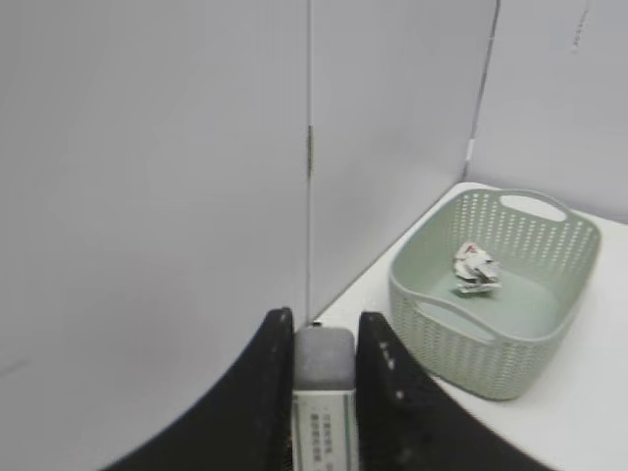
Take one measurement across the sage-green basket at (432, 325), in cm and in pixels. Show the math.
Physical span: about 15.3 cm
Edge pixels: (405, 242), (569, 324)
Apparent span = sqrt((569 - 405)^2 + (324 - 242)^2) = 183 px
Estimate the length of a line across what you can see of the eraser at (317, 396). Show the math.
Physical span: about 1.3 cm
Edge pixels: (292, 396), (354, 396)
Apparent span = 354 - 292 = 62 px
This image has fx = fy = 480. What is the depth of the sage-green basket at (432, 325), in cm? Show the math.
Depth = focal length * physical span / apparent span = 480 * 15.3 / 183 = 40.1 cm
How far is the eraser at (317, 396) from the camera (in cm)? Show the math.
Depth = focal length * physical span / apparent span = 480 * 1.3 / 62 = 10.1 cm
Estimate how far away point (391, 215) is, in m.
0.58
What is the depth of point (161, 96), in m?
0.27
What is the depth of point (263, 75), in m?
0.33
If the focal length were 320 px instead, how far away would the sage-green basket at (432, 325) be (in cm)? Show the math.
Depth = focal length * physical span / apparent span = 320 * 15.3 / 183 = 26.8 cm
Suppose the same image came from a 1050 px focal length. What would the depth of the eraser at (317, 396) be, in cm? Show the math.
Depth = focal length * physical span / apparent span = 1050 * 1.3 / 62 = 22.0 cm
